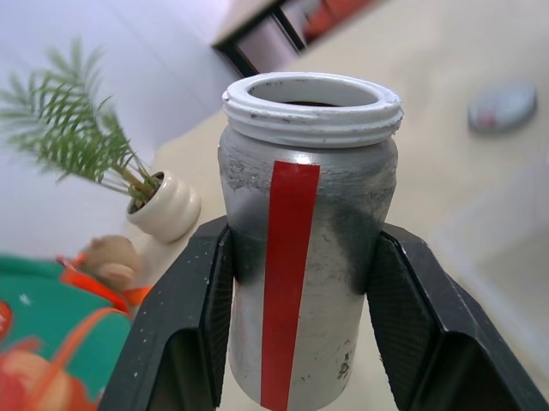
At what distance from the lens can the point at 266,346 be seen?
0.09 m

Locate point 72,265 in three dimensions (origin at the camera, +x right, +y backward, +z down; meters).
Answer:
(-0.254, -0.420, 0.074)

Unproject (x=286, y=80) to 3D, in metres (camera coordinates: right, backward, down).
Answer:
(0.003, -0.088, -0.033)

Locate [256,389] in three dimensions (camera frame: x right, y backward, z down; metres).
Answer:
(-0.006, -0.099, 0.054)

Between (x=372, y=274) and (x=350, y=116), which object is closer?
(x=350, y=116)

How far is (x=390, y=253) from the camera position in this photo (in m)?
0.08

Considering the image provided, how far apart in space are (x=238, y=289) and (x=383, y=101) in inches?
2.33

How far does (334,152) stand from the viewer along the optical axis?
6.7 cm

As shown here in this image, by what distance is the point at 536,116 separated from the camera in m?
0.27

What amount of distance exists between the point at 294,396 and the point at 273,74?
0.295 ft

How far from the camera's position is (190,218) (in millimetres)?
502

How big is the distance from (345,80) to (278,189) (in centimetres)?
3.9

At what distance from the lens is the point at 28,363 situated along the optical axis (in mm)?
321

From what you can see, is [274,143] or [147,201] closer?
[274,143]

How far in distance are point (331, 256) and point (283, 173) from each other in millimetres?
22

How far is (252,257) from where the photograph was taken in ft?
0.26

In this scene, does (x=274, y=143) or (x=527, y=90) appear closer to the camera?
(x=274, y=143)

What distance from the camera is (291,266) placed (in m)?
0.08

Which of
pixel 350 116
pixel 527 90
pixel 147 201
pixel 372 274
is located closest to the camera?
pixel 350 116

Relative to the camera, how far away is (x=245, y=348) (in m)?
0.10

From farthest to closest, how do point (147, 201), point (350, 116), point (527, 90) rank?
point (147, 201), point (527, 90), point (350, 116)
